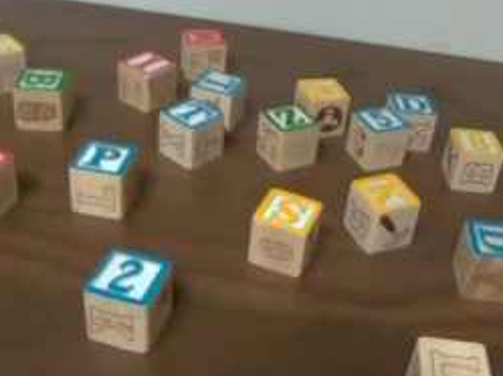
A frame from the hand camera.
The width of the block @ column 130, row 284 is 39 millimetres.
